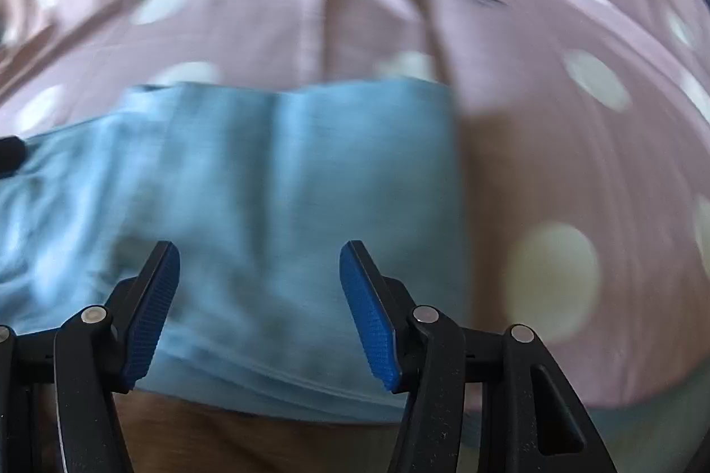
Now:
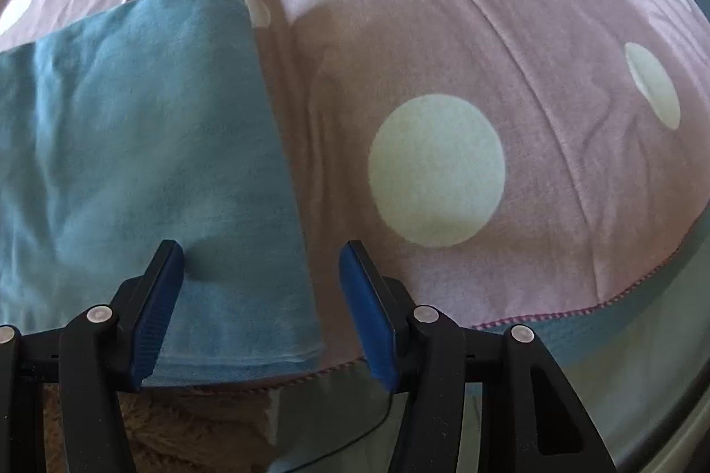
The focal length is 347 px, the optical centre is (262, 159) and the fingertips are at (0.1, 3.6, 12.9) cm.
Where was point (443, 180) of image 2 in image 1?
[555, 294]
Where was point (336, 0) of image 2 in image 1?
[506, 116]
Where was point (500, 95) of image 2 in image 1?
[606, 235]
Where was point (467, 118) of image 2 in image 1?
[581, 249]
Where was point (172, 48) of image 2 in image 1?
[422, 142]
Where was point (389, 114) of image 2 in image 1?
[532, 232]
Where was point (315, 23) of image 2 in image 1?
[487, 132]
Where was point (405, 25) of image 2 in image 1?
[554, 156]
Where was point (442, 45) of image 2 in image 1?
[577, 181]
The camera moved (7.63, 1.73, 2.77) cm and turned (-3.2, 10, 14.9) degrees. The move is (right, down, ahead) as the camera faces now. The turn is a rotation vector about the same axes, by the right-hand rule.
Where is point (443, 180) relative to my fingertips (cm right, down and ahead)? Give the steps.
In image 1: (555, 294)
Lens distortion: too large to triangulate
Depth by eye ≈ 14.2 cm
Right of the camera ≈ 8.2 cm
Down from the camera ≈ 1.0 cm
Offset = (right, down, depth) - fingertips = (8.2, 1.0, 14.2) - (0.1, 3.6, 12.9) = (8.1, -2.6, 1.3) cm
Would closing now pinch that exact spot? no
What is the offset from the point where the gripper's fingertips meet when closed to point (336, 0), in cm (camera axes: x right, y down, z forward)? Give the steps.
In image 1: (506, 116)
Lens distortion: too large to triangulate
Depth by eye ≈ 20.0 cm
Right of the camera ≈ 4.7 cm
Down from the camera ≈ -10.1 cm
Offset = (right, down, depth) - fingertips = (4.7, -10.1, 20.0) - (0.1, 3.6, 12.9) = (4.6, -13.7, 7.1) cm
Would closing now pinch that exact spot? no
